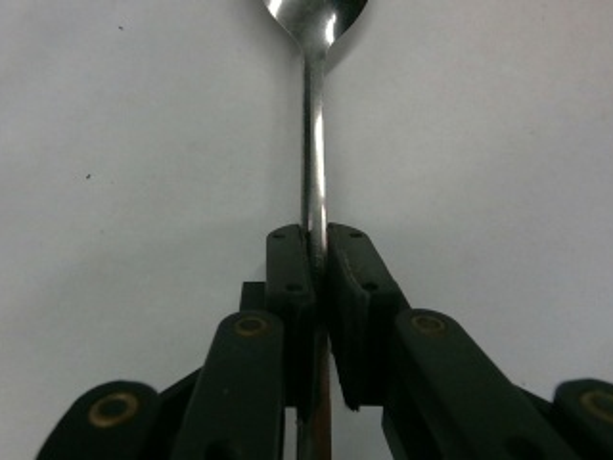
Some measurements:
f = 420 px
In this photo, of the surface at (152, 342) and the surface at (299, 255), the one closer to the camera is the surface at (299, 255).
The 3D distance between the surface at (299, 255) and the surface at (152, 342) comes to 0.057 m.
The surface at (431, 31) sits 0.120 m from the camera.
